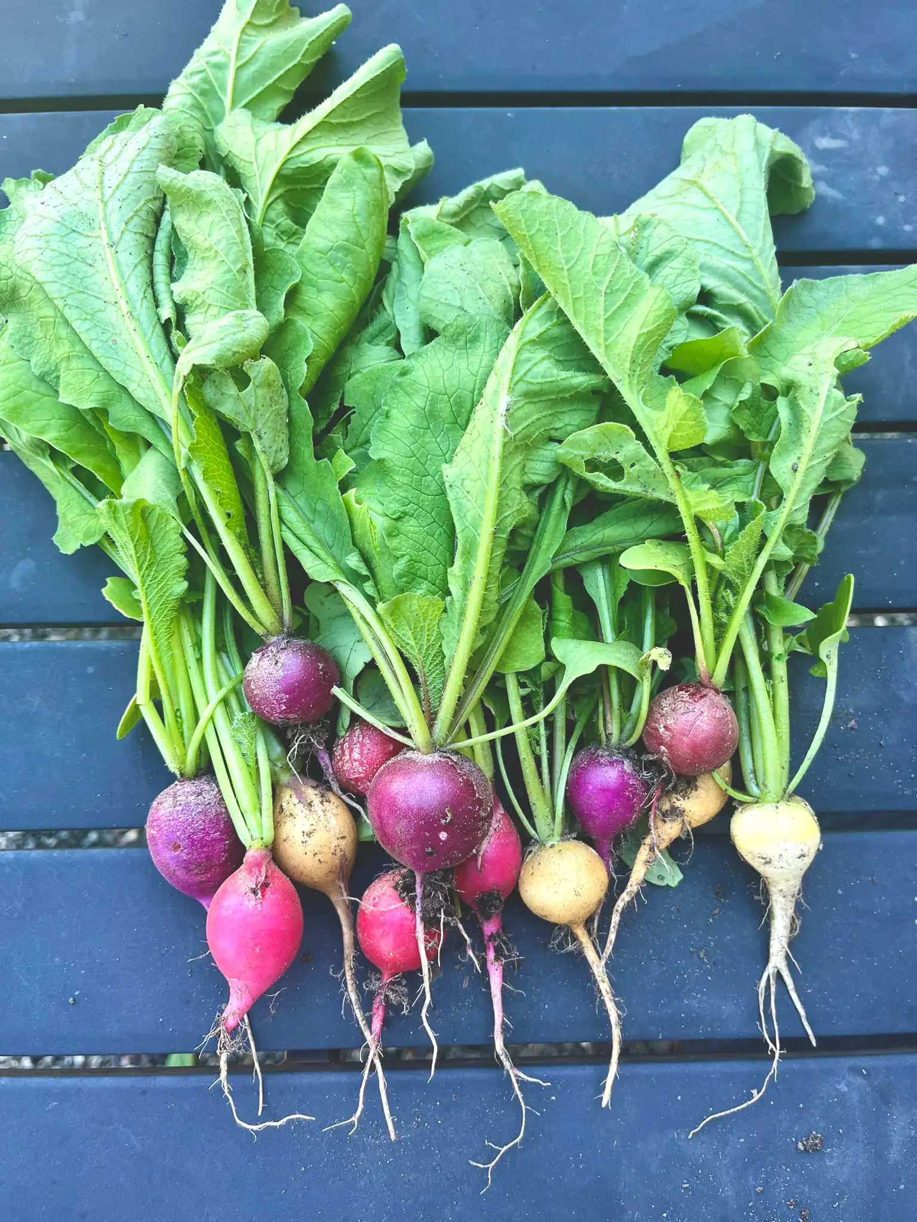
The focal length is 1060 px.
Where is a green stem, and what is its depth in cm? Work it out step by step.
Location: (213, 734)
Edge pixels: (181, 617), (247, 847)
Size in pixels = sqrt((247 - 181)**2 + (847 - 617)**2) = 239 px
True size ~ 7.0 cm
Depth = focal length * true size / size in pixels = 1060 * 7.0 / 239 = 31.0 cm
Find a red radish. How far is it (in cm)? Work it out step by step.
Location: (488, 908)
Edge pixels: (488, 1183), (495, 798)
Size in pixels = sqrt((495 - 488)**2 + (1183 - 798)**2) = 385 px
True size ~ 11.2 cm
Depth = focal length * true size / size in pixels = 1060 * 11.2 / 385 = 30.8 cm
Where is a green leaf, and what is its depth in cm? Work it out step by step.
Location: (502, 451)
Edge pixels: (446, 651), (559, 312)
Size in pixels = sqrt((559 - 446)**2 + (651 - 312)**2) = 357 px
True size ~ 9.5 cm
Depth = focal length * true size / size in pixels = 1060 * 9.5 / 357 = 28.2 cm
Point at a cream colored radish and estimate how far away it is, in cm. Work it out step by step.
Location: (325, 873)
Edge pixels: (296, 777), (391, 1139)
Size in pixels = sqrt((391 - 296)**2 + (1139 - 777)**2) = 374 px
True size ~ 10.9 cm
Depth = focal length * true size / size in pixels = 1060 * 10.9 / 374 = 30.9 cm
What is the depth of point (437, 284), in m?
0.298
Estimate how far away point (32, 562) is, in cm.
34.2
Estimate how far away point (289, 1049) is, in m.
0.317
